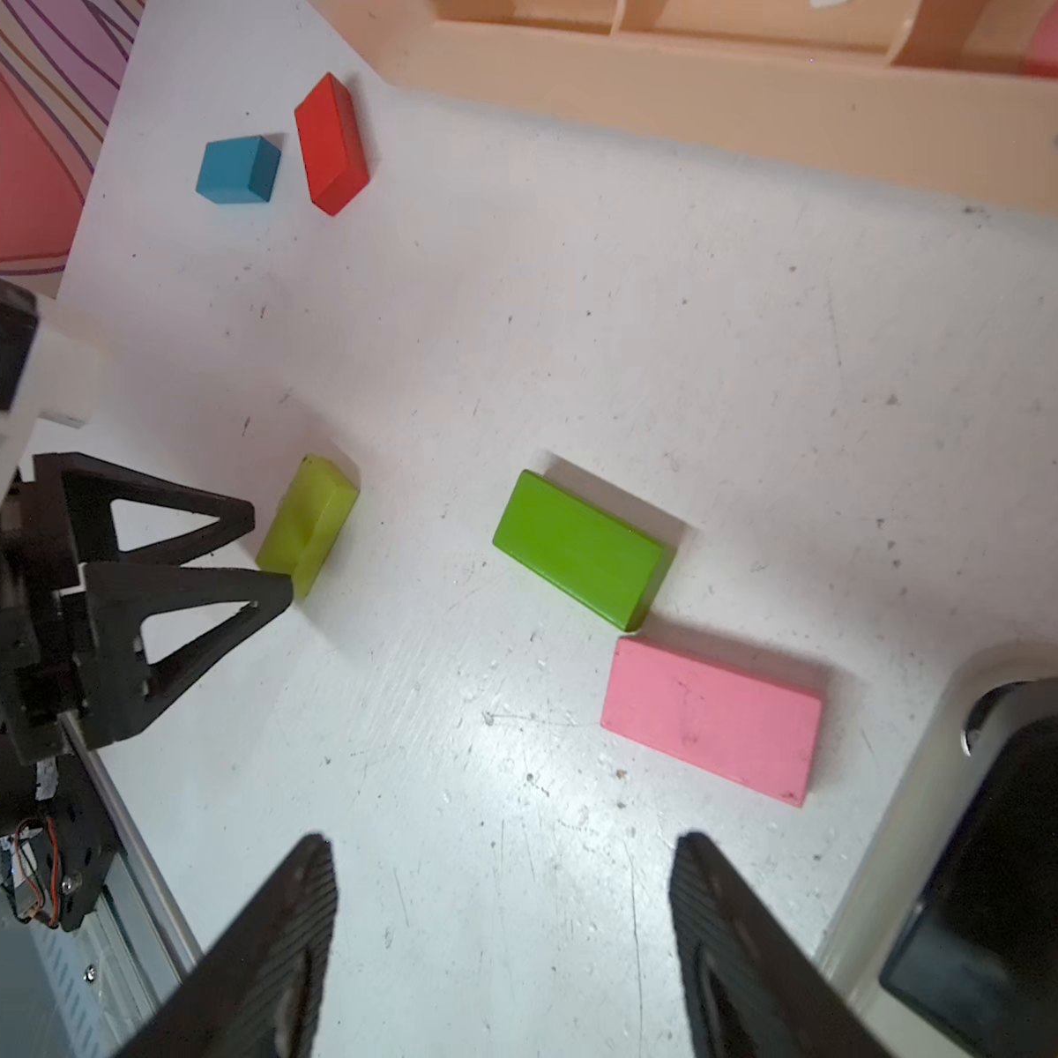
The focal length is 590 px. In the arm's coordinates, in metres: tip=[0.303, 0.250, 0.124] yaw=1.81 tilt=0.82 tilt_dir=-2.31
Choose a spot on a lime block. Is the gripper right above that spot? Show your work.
Lime block: at (317, 522)
Where the gripper would land: (686, 766)
Error right in the picture ≈ -0.165 m
Error up in the picture ≈ 0.086 m
Picture right, in the arm's axes = (cos(yaw), sin(yaw)) = (cos(1.81), sin(1.81)) = (-0.237, 0.972)
Picture up, in the arm's axes = (-sin(yaw), cos(yaw)) = (-0.972, -0.237)
Move = error right × picture right + error up × picture up = -0.165 × (-0.237, 0.972) + 0.086 × (-0.972, -0.237) = (-0.044, -0.181) m
Target = tip + move = (0.303, 0.250) + (-0.044, -0.181) = (0.259, 0.069) m
Length of the move = √((-0.044)² + (-0.181)²) = 0.186 m
Lined up (within 0.02 m)? 0.186 ≥ 0.02, so no
